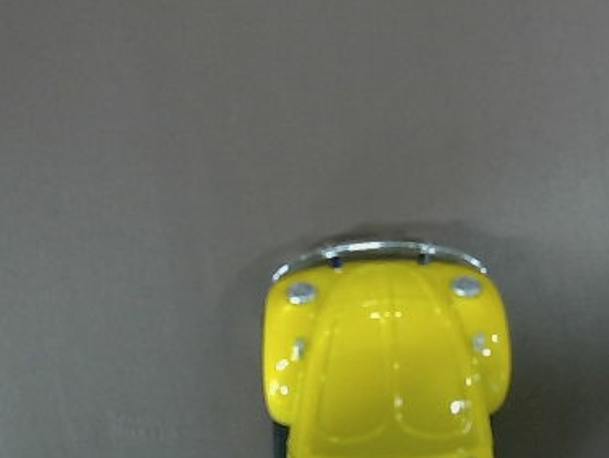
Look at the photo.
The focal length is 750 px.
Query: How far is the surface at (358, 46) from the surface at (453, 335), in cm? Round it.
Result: 7
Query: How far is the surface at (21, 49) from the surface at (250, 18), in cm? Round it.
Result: 5
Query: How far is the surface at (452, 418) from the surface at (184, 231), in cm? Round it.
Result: 7
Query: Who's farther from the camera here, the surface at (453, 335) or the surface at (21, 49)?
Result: surface at (21, 49)
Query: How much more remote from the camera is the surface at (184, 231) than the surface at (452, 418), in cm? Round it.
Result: 3
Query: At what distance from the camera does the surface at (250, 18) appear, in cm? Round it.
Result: 17
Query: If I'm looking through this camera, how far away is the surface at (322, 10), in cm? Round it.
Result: 17
